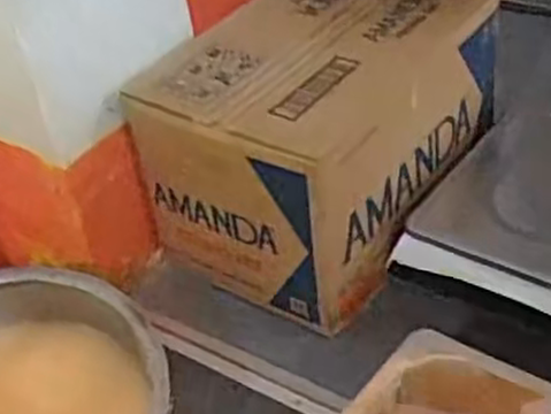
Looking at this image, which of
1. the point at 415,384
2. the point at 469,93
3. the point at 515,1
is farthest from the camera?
the point at 515,1

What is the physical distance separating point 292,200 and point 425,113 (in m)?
0.21

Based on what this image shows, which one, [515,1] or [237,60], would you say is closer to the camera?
[237,60]

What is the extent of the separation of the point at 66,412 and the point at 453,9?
587 mm

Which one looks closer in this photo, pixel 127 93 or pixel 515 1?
pixel 127 93

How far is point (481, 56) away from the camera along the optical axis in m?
0.99

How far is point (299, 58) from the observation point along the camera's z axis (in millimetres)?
921

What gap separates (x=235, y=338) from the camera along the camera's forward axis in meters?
0.94

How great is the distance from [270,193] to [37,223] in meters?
0.35

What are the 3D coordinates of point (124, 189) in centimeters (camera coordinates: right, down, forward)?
(-15.9, -1.9, 93.6)

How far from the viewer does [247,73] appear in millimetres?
904

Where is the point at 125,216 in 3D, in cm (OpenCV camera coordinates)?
(-16.1, 1.0, 95.6)

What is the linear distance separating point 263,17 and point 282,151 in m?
0.26

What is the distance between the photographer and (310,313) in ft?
2.98

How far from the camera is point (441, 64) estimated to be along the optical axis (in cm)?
94.9

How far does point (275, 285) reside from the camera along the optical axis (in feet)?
2.97

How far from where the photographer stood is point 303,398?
2.877 feet

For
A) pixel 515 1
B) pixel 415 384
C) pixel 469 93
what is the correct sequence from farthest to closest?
pixel 515 1 > pixel 469 93 > pixel 415 384

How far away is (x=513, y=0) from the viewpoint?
139.2 centimetres

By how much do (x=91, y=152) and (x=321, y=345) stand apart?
0.30 metres

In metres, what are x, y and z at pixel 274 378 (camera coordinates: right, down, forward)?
(-0.001, 0.173, 0.902)

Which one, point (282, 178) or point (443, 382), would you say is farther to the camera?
point (282, 178)

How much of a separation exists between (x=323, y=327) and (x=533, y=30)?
69.5 centimetres
